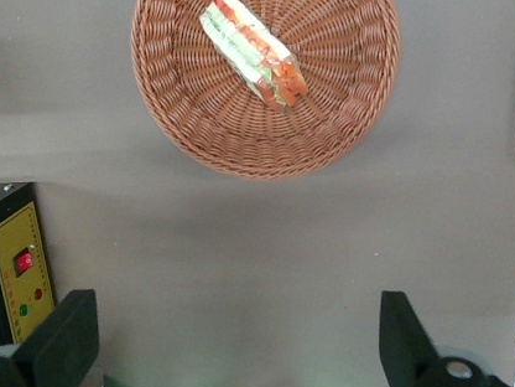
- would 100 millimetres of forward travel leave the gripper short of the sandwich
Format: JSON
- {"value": true}
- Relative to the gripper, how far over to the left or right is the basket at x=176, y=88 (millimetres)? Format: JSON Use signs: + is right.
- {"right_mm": -106}
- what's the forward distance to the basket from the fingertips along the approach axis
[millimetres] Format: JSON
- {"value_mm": 422}
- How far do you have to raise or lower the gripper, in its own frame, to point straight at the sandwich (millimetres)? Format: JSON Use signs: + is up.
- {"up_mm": 93}
